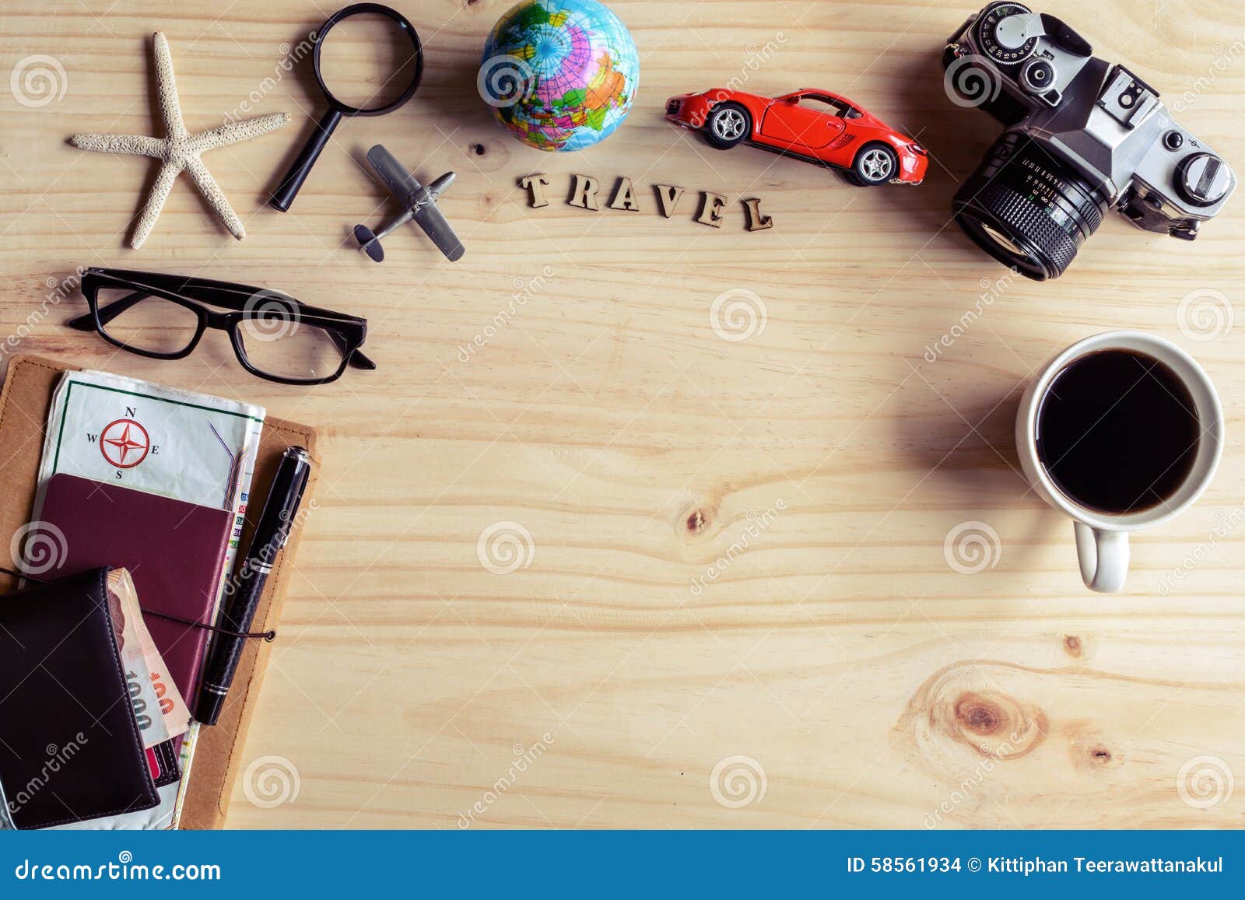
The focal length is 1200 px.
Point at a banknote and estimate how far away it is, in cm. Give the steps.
Pixel: (145, 667)
Edge pixels: (113, 569), (167, 738)
Apparent span = √((167 − 113)² + (738 − 569)²) = 177 px
True span ≈ 8.2 cm
Depth = focal length × true span / apparent span = 1200 × 8.2 / 177 = 55.6 cm
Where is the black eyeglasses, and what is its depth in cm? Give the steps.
Pixel: (248, 323)
Edge pixels: (84, 294), (375, 364)
Apparent span = √((375 − 84)² + (364 − 294)²) = 299 px
True span ≈ 14.5 cm
Depth = focal length × true span / apparent span = 1200 × 14.5 / 299 = 58.2 cm
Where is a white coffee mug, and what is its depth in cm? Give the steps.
Pixel: (1099, 523)
Edge pixels: (1088, 585), (1151, 336)
Apparent span = √((1151 − 1088)² + (585 − 336)²) = 257 px
True span ≈ 11.7 cm
Depth = focal length × true span / apparent span = 1200 × 11.7 / 257 = 54.6 cm
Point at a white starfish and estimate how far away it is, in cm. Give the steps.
Pixel: (180, 148)
Edge pixels: (155, 36), (236, 238)
Apparent span = √((236 − 155)² + (238 − 36)²) = 218 px
True span ≈ 10.5 cm
Depth = focal length × true span / apparent span = 1200 × 10.5 / 218 = 57.8 cm
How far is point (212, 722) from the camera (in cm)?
56.4
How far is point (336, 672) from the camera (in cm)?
58.5
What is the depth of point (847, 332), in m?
0.594
